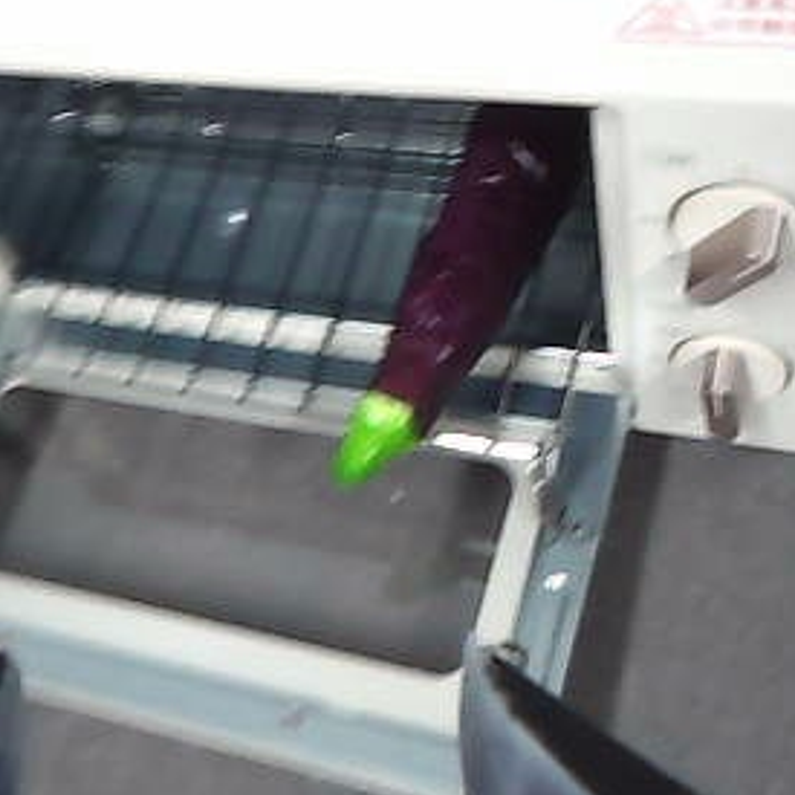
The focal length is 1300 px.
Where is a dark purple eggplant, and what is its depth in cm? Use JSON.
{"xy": [475, 255], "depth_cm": 42.5}
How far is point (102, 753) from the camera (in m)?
0.503
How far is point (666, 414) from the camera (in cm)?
46.1
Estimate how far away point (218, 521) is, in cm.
53.8
